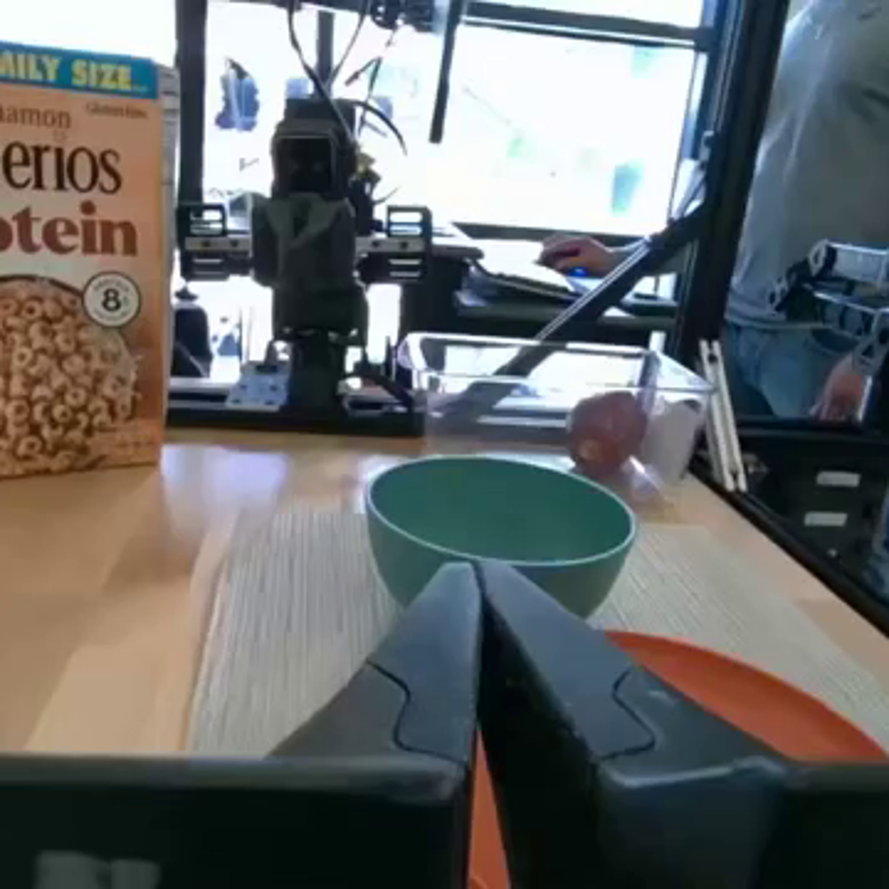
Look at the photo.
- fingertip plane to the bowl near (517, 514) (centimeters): 33.1
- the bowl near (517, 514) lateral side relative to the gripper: right
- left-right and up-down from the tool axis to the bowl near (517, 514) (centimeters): right 6.0; down 13.8
